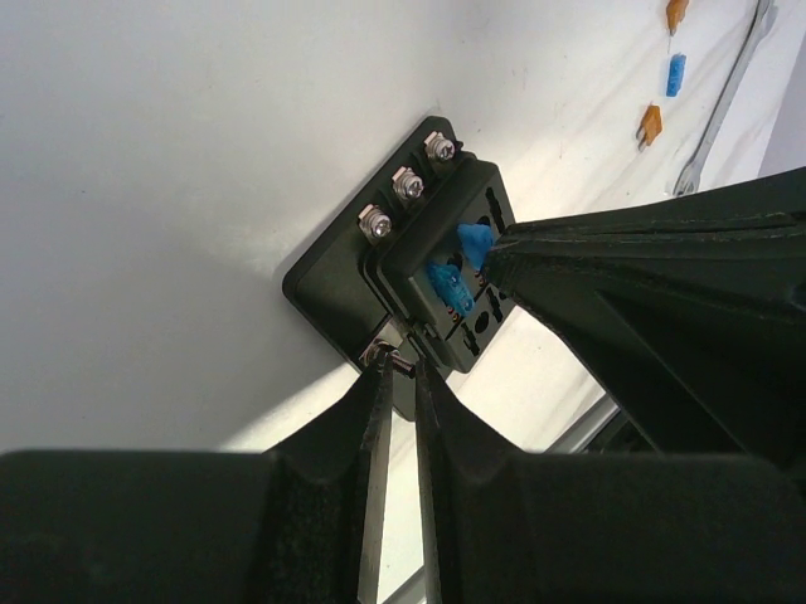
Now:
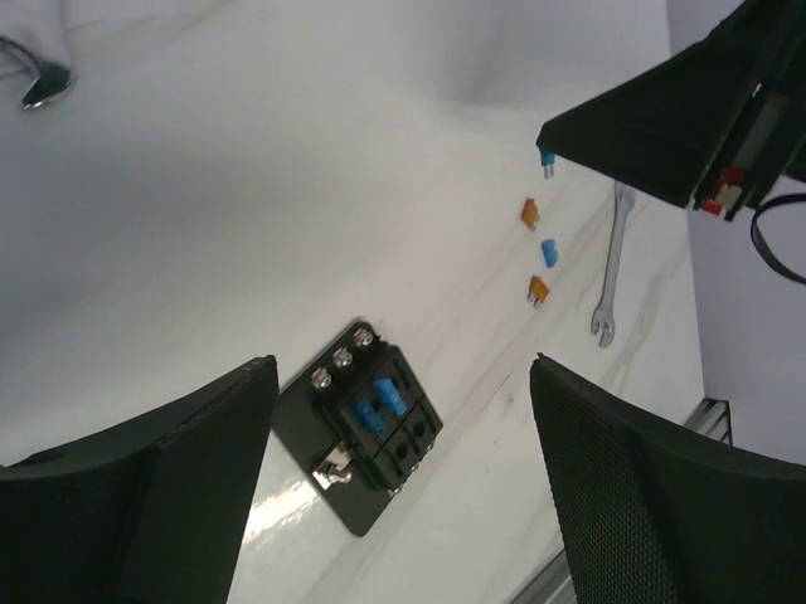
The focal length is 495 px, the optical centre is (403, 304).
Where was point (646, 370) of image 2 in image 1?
hidden
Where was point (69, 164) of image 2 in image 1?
out of view
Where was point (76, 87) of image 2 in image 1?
out of view
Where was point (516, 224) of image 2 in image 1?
[657, 20]
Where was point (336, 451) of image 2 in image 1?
[390, 324]
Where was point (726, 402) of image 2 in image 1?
hidden
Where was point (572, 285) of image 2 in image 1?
[678, 127]
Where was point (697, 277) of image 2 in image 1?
[770, 145]
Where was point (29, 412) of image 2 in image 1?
out of view
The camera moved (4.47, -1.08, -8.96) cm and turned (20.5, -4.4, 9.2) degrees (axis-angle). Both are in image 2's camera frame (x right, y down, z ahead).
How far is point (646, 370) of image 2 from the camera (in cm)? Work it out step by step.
In image 1: hidden, so can't triangulate
Depth by eye ~ 50.2 cm
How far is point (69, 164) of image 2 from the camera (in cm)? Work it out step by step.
In image 1: out of view, so can't triangulate
Depth by eye ~ 17.0 cm
